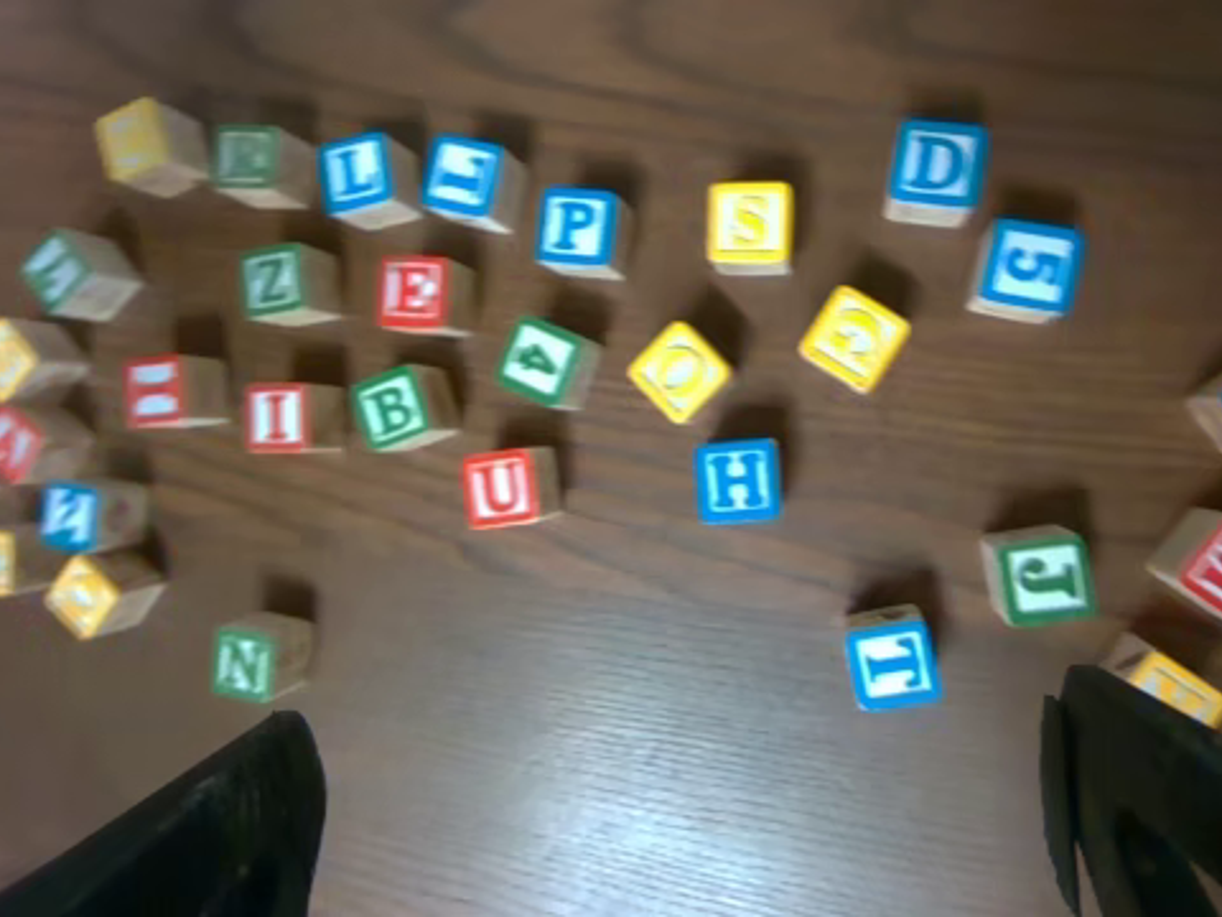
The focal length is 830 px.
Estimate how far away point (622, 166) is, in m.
0.36
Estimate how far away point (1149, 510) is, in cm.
31.6
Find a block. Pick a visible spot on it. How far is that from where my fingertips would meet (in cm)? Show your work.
Where the fingertips would meet: at (657, 758), depth ≈ 9.5 cm
Block: at (856, 334), depth ≈ 30.8 cm
Ahead = object depth − fingertip depth = 30.8 − 9.5 = 21.3 cm
Right of the fingertips ≈ 7.4 cm
Down from the fingertips ≈ -7.9 cm
Total distance = √(ahead² + right² + down²) = √(21.3² + 7.4² + (-7.9)²) = 23.9 cm
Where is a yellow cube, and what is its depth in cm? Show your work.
Location: (681, 370)
Edges: (651, 343), (709, 401)
Apparent span = √((709 − 651)² + (401 − 343)²) = 82 px
Physical span ≈ 3.2 cm
Distance = focal length × physical span / apparent span = 830 × 3.2 / 82 = 32.4 cm
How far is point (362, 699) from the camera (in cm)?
38.9
